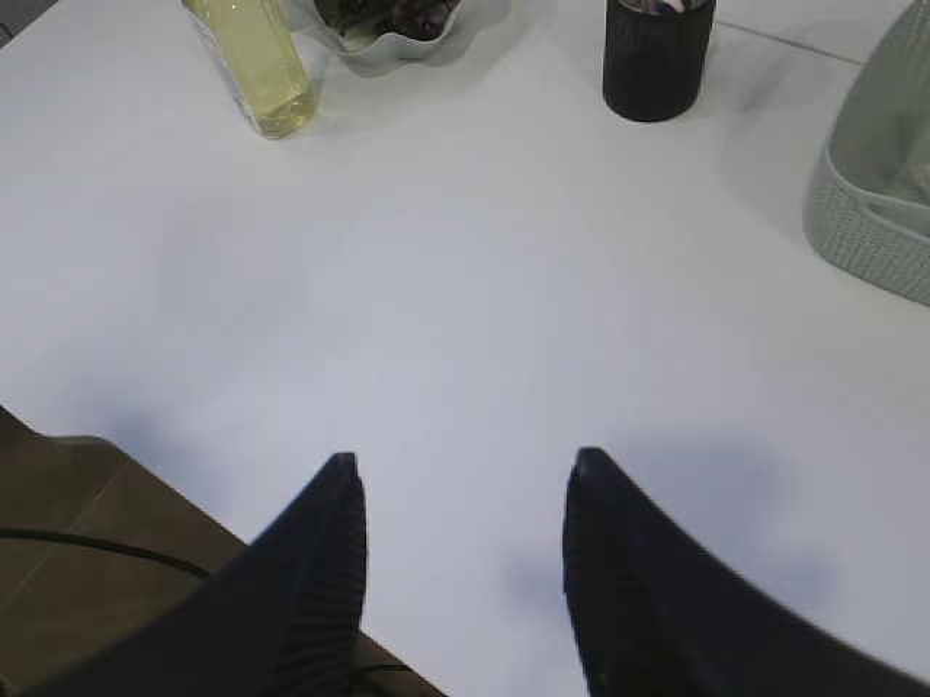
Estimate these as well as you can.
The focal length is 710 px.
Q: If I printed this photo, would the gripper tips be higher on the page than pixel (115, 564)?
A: Yes.
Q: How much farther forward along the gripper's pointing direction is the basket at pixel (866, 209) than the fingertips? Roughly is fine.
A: 31 cm.
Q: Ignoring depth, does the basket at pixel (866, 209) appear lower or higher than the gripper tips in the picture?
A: Higher.
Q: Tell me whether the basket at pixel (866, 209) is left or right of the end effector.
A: Right.
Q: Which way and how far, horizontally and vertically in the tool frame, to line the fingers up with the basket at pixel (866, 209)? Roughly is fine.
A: Right 25 cm / down 4 cm.
